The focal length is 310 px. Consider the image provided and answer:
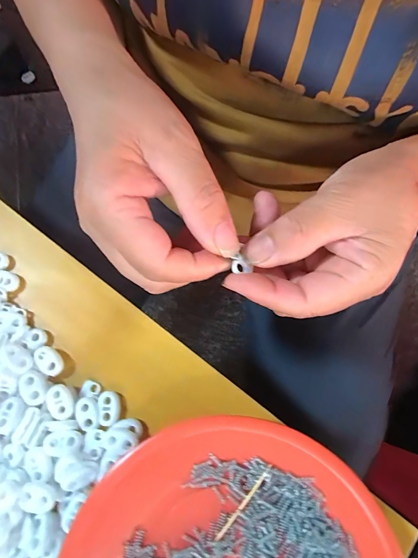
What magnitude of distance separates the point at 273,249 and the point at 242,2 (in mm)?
122

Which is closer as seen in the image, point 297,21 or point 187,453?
point 297,21

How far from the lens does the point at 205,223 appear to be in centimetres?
14.7

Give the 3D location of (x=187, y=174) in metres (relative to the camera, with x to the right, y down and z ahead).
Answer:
(-0.010, -0.047, 0.143)

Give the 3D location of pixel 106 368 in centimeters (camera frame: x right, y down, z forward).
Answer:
(-7.3, 6.4, 22.3)

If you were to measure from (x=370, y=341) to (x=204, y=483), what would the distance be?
0.20 meters

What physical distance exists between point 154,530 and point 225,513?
0.05 metres

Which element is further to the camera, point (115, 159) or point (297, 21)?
point (297, 21)

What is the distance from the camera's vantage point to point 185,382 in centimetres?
22.1

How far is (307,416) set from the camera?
0.29 metres

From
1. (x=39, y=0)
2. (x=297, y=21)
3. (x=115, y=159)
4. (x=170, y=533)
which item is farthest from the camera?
(x=39, y=0)

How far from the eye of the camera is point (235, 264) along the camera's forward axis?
0.534 feet

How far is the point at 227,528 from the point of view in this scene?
0.627 ft

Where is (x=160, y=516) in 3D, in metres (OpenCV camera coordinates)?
(-0.031, 0.153, 0.196)

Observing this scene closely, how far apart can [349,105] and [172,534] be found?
0.926ft

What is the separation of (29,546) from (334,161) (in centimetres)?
31.6

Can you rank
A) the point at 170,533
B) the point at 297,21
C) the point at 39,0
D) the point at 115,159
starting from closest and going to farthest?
the point at 115,159 < the point at 297,21 < the point at 170,533 < the point at 39,0

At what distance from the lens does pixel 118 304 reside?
0.24m

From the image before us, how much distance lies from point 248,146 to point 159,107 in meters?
0.11

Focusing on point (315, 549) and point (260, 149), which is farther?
point (260, 149)

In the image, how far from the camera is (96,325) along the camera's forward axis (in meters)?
0.23

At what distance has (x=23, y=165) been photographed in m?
0.84

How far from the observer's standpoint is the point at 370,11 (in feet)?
0.52
